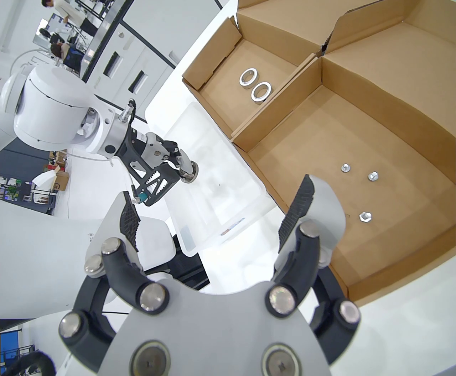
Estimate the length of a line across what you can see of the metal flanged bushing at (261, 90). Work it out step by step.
Real span ≈ 5.3 cm
Opposite edges: (252, 100), (269, 83)
Apparent span = √((269 - 252)² + (100 - 83)²) = 24 px
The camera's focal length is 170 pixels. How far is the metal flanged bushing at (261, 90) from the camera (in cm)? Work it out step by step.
Distance from the camera = focal length · real span / apparent span = 170 · 5.3 / 24 = 37.5 cm
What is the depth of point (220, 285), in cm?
37.1
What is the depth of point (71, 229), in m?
0.389
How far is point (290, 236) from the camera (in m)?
0.078
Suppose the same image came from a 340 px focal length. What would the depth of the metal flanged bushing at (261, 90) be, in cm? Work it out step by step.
Distance from the camera = focal length · real span / apparent span = 340 · 5.3 / 24 = 75.1 cm
